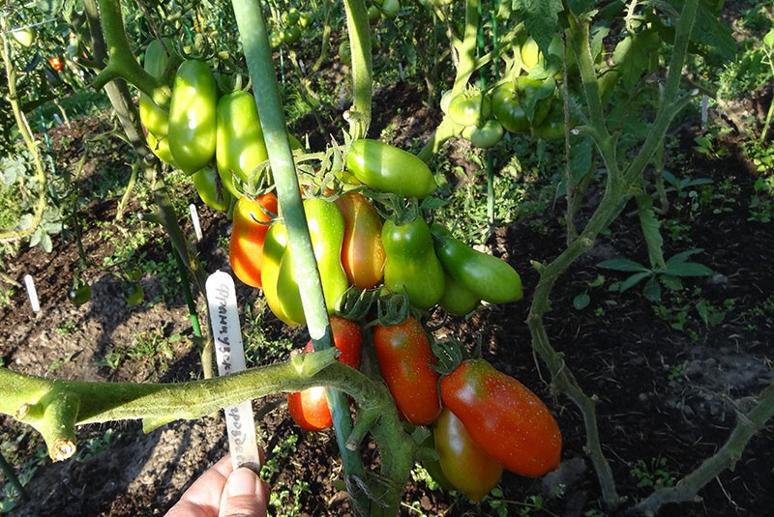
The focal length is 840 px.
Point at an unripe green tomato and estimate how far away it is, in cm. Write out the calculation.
Location: (193, 116)
Edges: (191, 173), (194, 60)
Apparent size = √((194 − 191)² + (173 − 60)²) = 113 px
Physical size ≈ 6.7 cm
Depth = focal length × physical size ÷ apparent size = 840 × 6.7 ÷ 113 = 49.8 cm
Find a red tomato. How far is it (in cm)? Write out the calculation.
Location: (503, 417)
Edges: (453, 371), (556, 467)
Apparent size = √((556 − 453)² + (467 − 371)²) = 141 px
Physical size ≈ 8.5 cm
Depth = focal length × physical size ÷ apparent size = 840 × 8.5 ÷ 141 = 50.6 cm
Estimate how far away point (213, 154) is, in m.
0.511
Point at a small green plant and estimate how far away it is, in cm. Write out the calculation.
Location: (656, 273)
Edges: (597, 266), (711, 270)
Apparent size = √((711 − 597)² + (270 − 266)²) = 114 px
Physical size ≈ 14.7 cm
Depth = focal length × physical size ÷ apparent size = 840 × 14.7 ÷ 114 = 108.3 cm
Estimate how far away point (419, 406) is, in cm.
51.3
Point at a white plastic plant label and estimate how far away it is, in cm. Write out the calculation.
Location: (232, 365)
Edges: (219, 271), (248, 466)
Apparent size = √((248 − 219)² + (466 − 271)²) = 197 px
Physical size ≈ 12.6 cm
Depth = focal length × physical size ÷ apparent size = 840 × 12.6 ÷ 197 = 53.7 cm
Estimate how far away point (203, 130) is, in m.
0.499
